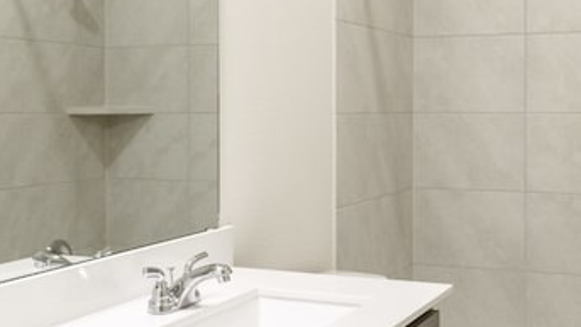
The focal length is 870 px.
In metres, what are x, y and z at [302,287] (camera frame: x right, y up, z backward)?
(0.03, -0.28, -2.00)

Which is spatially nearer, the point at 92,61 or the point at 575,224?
the point at 92,61

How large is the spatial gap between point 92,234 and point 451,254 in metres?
1.91

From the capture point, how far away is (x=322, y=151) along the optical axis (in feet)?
8.75

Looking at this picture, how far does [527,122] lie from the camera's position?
3274 mm

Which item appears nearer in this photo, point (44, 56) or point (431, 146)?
point (44, 56)

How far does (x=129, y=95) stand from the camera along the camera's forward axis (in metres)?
1.96

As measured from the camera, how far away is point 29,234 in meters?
1.66

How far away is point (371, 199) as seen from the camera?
305 centimetres

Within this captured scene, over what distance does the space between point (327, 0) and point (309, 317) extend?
115 cm

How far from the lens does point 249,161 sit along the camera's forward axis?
239 centimetres

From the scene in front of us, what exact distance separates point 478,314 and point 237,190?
144cm

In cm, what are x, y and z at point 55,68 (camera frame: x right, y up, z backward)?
(-46, 18, -170)

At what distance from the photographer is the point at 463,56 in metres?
3.36

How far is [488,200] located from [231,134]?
1.36 metres

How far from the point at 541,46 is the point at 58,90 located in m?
2.08

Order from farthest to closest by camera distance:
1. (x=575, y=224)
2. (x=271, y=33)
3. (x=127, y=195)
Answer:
1. (x=575, y=224)
2. (x=271, y=33)
3. (x=127, y=195)

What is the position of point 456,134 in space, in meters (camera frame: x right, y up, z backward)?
(0.65, 0.11, -3.39)

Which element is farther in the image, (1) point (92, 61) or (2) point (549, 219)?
(2) point (549, 219)

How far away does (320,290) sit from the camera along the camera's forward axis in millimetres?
1953

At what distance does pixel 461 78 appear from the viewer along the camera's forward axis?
3.37 meters

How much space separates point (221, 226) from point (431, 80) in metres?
1.39

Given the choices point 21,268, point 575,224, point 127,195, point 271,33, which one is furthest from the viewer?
point 575,224
